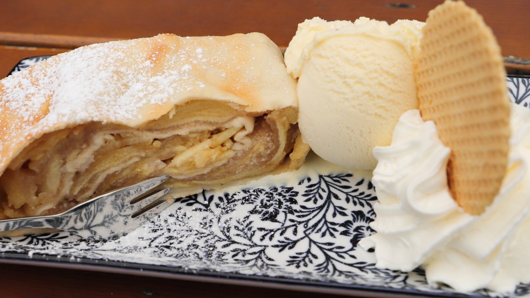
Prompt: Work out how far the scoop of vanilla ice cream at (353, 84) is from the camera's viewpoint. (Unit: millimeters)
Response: 230 millimeters from the camera.

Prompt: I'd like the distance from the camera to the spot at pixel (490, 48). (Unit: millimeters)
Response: Looks like 191 millimeters.

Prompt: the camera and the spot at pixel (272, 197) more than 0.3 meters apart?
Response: no

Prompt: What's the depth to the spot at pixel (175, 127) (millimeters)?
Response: It's 241 millimeters away.

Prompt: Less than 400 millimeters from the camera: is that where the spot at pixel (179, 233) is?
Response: yes

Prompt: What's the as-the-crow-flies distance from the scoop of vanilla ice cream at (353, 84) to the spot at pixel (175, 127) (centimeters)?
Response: It comes to 7.0 centimeters.

